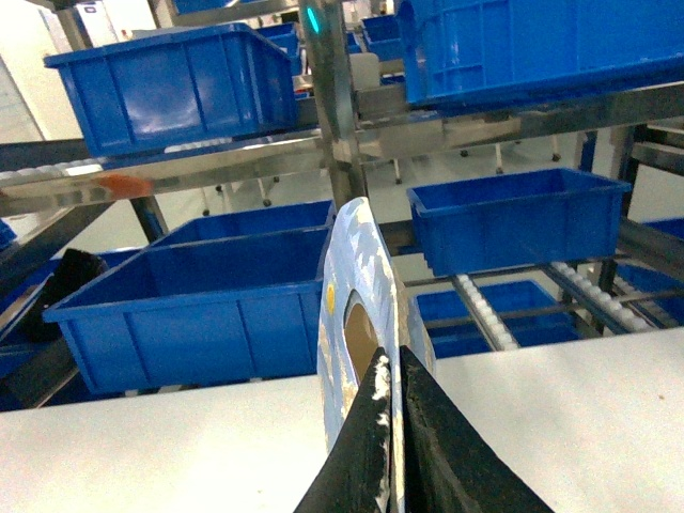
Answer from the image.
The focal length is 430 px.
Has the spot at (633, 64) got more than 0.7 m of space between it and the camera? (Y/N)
N.
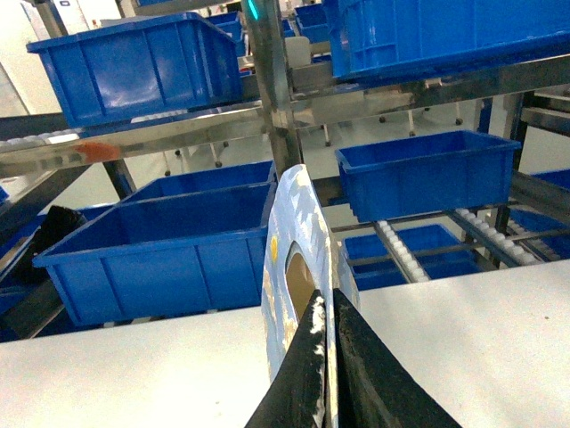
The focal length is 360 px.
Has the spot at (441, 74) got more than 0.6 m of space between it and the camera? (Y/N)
N.
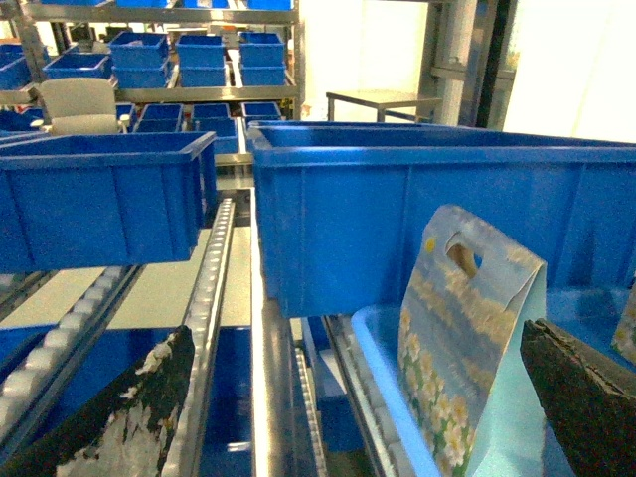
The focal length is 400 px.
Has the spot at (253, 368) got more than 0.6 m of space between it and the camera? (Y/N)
N.
